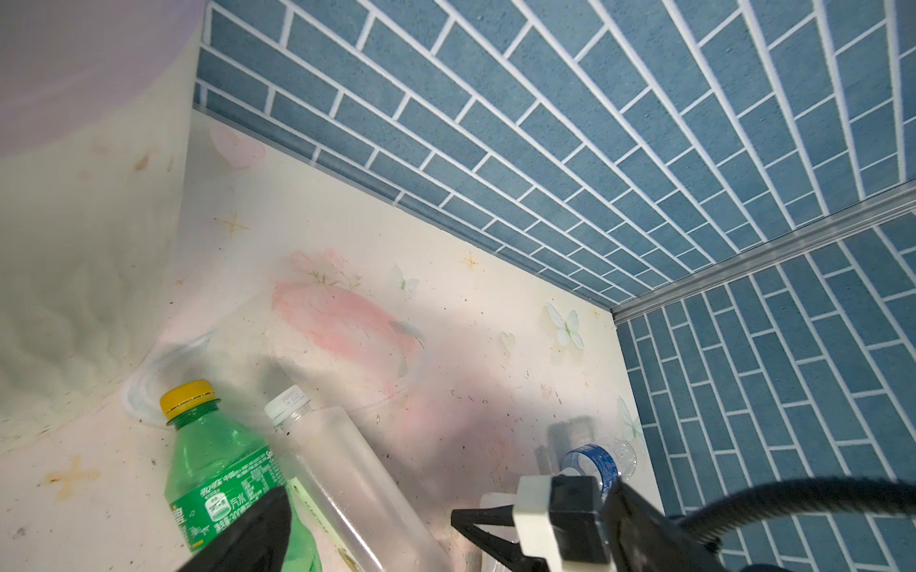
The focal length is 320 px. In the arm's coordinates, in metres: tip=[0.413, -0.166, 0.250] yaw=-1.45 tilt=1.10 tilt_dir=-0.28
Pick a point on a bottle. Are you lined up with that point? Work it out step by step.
Bottle: pixel (224, 469)
Where the gripper would land if lowered straight down: (262, 503)
Gap right in the picture ≈ -0.038 m
Gap up in the picture ≈ 0.018 m
Picture right, in the arm's axes = (cos(yaw), sin(yaw)) = (cos(-1.45), sin(-1.45)) = (0.121, -0.993)
Picture up, in the arm's axes = (-sin(yaw), cos(yaw)) = (0.993, 0.121)
Move = gap right · picture right + gap up · picture up = -0.038 · (0.121, -0.993) + 0.018 · (0.993, 0.121) = (0.013, 0.040) m
New position = tip + move = (0.413, -0.166) + (0.013, 0.040) = (0.426, -0.126) m
Distance to move = √(0.013² + 0.040²) = 0.042 m
Lined up (within 0.02 m)? 0.042 ≥ 0.02, so no
